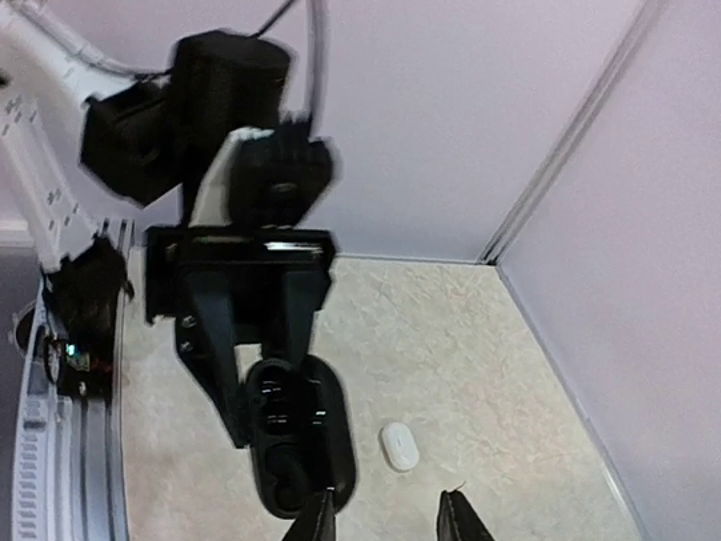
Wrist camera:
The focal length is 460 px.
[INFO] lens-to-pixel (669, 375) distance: 58.5cm
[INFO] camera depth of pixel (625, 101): 66.5cm
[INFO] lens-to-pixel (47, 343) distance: 43.6cm
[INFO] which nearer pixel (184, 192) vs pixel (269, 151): pixel (269, 151)
